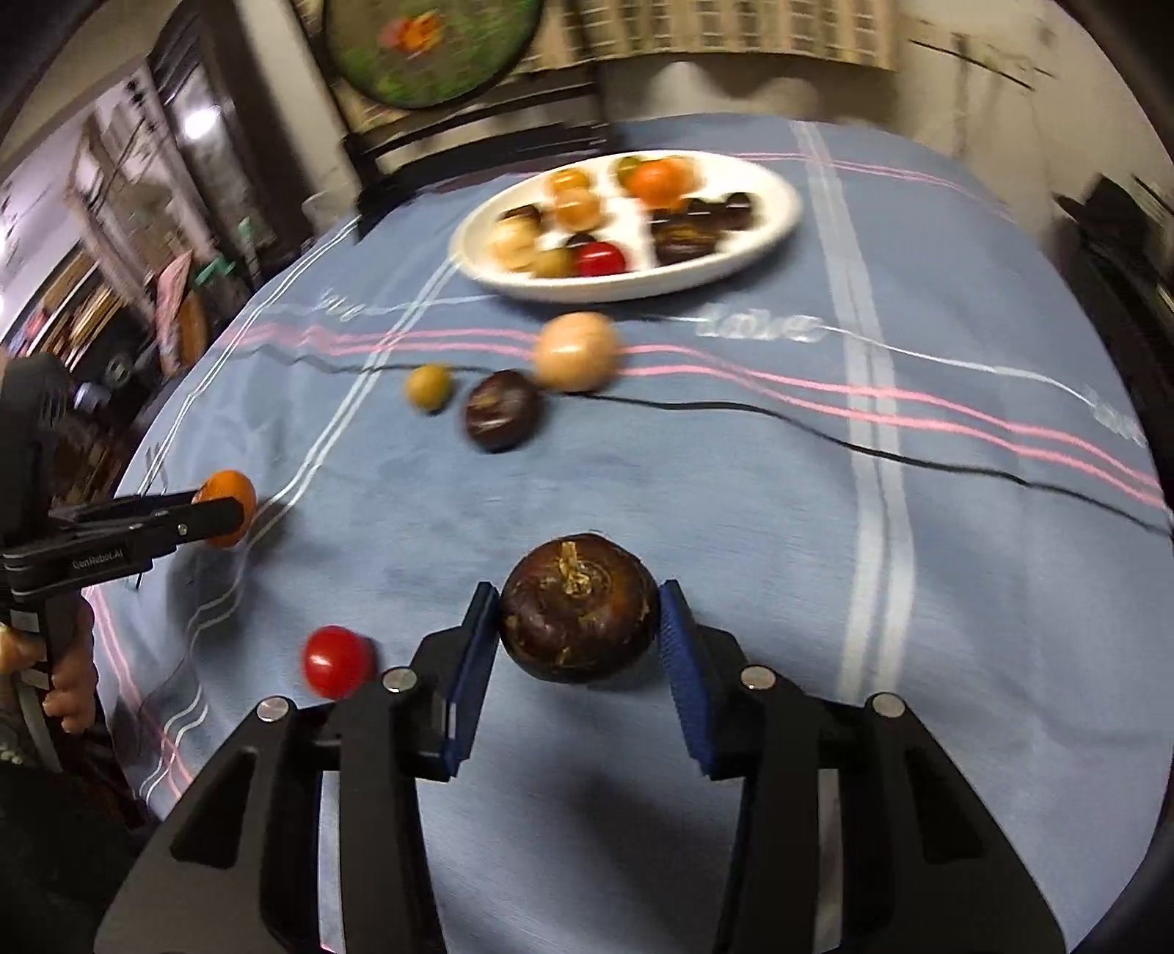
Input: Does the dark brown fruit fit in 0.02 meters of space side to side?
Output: Nope
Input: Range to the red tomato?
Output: ~0.147 meters
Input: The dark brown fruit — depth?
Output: ~0.105 meters
